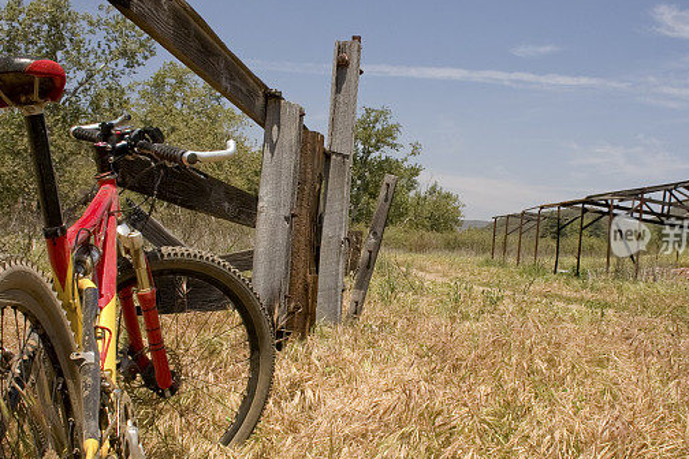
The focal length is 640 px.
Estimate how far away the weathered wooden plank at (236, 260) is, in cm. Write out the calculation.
Opposite edges: (219, 257), (253, 250)
Actual size ≈ 22.2 cm
Apparent size = √((253 − 219)² + (257 − 250)²) = 35 px
Distance from the camera = focal length × actual size ÷ apparent size = 640 × 22.2 ÷ 35 = 405.9 cm
